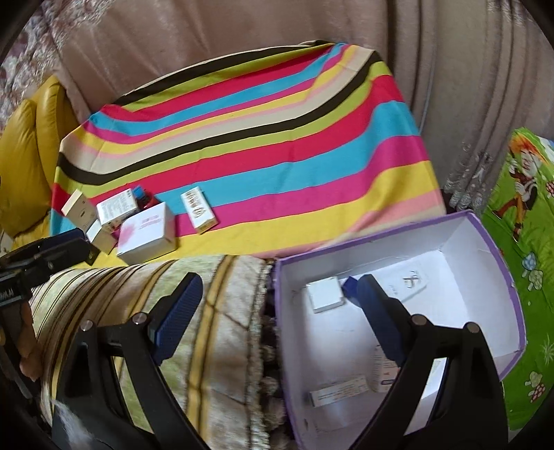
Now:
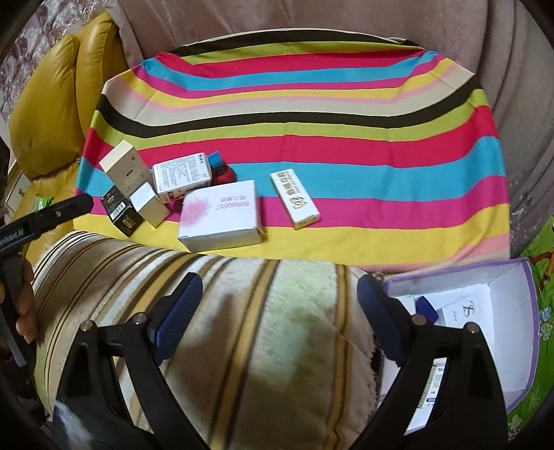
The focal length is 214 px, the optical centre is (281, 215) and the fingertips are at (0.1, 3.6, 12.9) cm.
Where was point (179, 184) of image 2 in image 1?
[115, 215]
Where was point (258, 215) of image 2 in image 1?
[169, 228]
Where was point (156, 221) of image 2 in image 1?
[108, 248]
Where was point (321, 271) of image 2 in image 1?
[207, 260]
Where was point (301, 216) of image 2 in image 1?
[200, 222]
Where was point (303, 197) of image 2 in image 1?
[202, 207]
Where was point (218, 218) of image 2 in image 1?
[140, 235]
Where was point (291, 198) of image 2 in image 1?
[193, 210]
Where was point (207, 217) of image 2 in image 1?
[134, 236]
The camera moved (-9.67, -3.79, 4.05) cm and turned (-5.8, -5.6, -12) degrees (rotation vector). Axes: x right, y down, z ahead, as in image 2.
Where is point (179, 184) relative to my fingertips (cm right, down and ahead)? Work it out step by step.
In image 1: (115, 215)
Lens distortion: too large to triangulate
Depth ≈ 22.4 cm
Right of the camera ≈ -11.6 cm
Down from the camera ≈ -3.6 cm
Offset = (right, down, depth) - fingertips = (-11.6, -3.6, 22.4) - (0.1, 3.6, 12.9) = (-11.7, -7.2, 9.5) cm
Would the fingertips close on that exact spot? no
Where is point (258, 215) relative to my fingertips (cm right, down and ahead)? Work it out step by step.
In image 1: (169, 228)
Lens distortion: too large to triangulate
Depth ≈ 22.8 cm
Right of the camera = (x - centre x) · depth / focal length = (258 - 281) · 22.8 / 214 = -2.5 cm
Down from the camera = (y - centre y) · depth / focal length = (215 - 215) · 22.8 / 214 = 0.0 cm
Offset = (right, down, depth) - fingertips = (-2.5, 0.0, 22.8) - (0.1, 3.6, 12.9) = (-2.6, -3.6, 9.9) cm
Would the fingertips close on that exact spot? no
